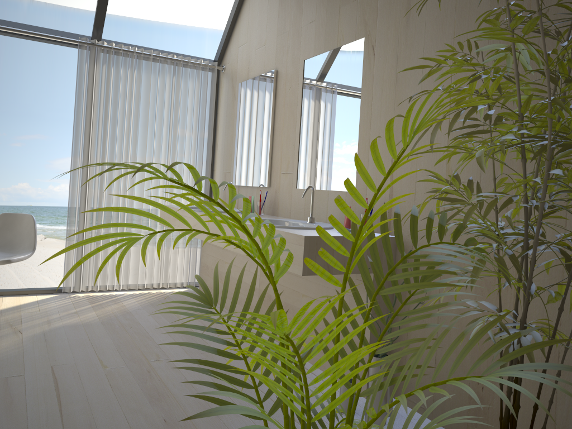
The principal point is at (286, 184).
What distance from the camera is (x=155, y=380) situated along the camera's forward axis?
7.95 ft

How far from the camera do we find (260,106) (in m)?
3.82

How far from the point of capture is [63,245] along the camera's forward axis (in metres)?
13.4

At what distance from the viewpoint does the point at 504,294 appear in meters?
1.89

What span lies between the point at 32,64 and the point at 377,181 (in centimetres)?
1306

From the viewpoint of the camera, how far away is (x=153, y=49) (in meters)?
4.43

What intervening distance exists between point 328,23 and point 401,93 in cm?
89

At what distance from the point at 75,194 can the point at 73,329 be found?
1247 millimetres

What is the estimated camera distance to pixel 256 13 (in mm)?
4045

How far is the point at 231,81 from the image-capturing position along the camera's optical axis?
174 inches

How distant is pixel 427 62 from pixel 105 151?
2818 mm

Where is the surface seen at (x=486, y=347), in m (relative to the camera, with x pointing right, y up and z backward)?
(0.79, -0.64, -1.94)

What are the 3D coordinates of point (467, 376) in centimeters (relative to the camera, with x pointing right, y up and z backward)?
(28, -29, -75)

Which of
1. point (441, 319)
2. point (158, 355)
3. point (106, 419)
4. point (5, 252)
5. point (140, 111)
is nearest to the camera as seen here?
point (106, 419)

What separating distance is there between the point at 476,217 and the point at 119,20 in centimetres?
1383

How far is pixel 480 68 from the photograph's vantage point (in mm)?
2044

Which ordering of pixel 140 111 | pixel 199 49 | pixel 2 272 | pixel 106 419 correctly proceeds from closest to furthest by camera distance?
pixel 106 419
pixel 140 111
pixel 2 272
pixel 199 49

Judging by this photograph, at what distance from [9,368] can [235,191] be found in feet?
7.59

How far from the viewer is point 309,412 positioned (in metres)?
0.79

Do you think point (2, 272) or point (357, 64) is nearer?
point (357, 64)

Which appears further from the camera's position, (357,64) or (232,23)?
(232,23)

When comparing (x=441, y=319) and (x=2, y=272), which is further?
(x=2, y=272)

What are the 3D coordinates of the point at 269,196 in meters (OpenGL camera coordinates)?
(-0.12, -0.08, -3.65)
